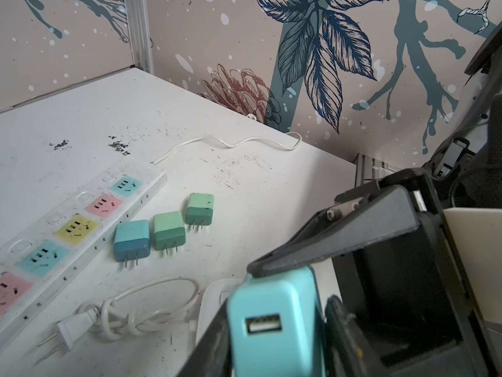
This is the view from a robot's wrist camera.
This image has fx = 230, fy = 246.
Sweeping sideways from the photo's centre, which direction gets you to the edge without ever passing the blue socket block at (131,247), left or right?
(A) right (B) left
Answer:
A
To close the gap between the power strip and the green plug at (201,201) by moving only the green plug, which way should the arm slide it in the image, left or right?
(A) right (B) left
Answer:
B
The arm must reach the green plug, starting from the power strip; which direction across the image is that, right or left?
(A) right (B) left
Answer:
A
